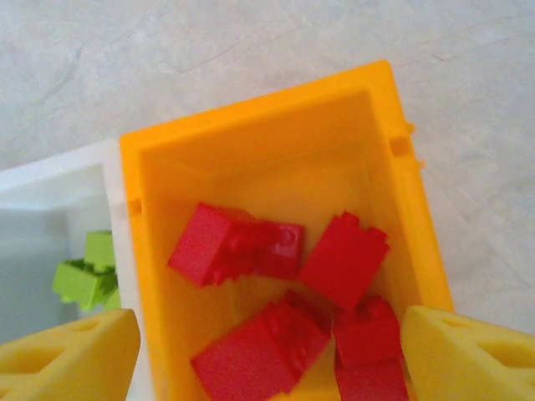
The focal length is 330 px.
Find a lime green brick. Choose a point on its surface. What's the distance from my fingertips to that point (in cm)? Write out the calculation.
Where the fingertips would meet: at (268, 325), depth: about 9.3 cm
Lime green brick: at (99, 254), depth: about 20.1 cm
Ahead = object depth - fingertip depth = 20.1 - 9.3 = 10.8 cm
Right of the fingertips: about -10.2 cm
Down from the fingertips: about -0.3 cm
Distance = sqrt(ahead^2 + right^2 + down^2) = sqrt(10.8^2 + (-10.2)^2 + (-0.3)^2) = 14.9 cm
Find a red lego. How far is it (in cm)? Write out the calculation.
Pixel: (340, 267)
Opposite edges: (324, 295), (364, 230)
Apparent size = sqrt((364 - 324)^2 + (295 - 230)^2) = 76 px
Physical size: about 3.8 cm
Depth = focal length * physical size / apparent size = 330 * 3.8 / 76 = 16.5 cm
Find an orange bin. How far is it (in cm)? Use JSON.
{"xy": [314, 150], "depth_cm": 19.7}
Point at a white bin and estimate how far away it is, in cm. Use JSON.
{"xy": [58, 198], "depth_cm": 20.3}
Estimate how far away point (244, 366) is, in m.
0.140
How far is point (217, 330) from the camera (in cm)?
18.1
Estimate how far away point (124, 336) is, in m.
0.085
